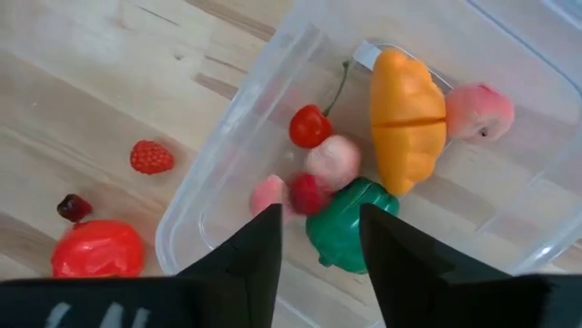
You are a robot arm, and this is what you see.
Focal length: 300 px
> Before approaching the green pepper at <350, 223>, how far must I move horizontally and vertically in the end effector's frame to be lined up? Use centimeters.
1.8 cm to the right, then 3.1 cm down
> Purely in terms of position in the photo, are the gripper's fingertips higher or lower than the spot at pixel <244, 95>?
Lower
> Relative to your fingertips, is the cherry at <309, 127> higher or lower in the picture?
Higher
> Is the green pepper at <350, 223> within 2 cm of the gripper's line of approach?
No
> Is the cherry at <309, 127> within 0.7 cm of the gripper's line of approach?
No
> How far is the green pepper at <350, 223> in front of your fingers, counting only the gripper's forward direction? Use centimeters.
Roughly 4.3 cm
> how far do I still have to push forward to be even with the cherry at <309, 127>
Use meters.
Roughly 0.066 m
